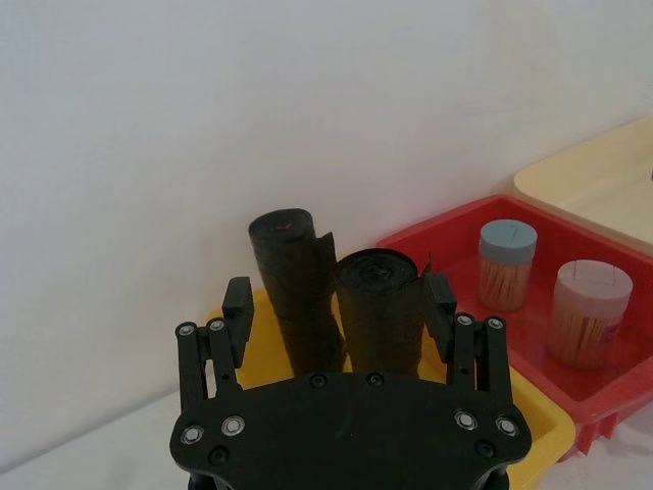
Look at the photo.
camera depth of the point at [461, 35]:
39 cm
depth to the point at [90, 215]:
28 cm
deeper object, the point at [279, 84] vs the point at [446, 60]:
the point at [446, 60]
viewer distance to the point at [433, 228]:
44 cm
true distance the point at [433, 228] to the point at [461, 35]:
20 cm
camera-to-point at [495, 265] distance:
38 cm
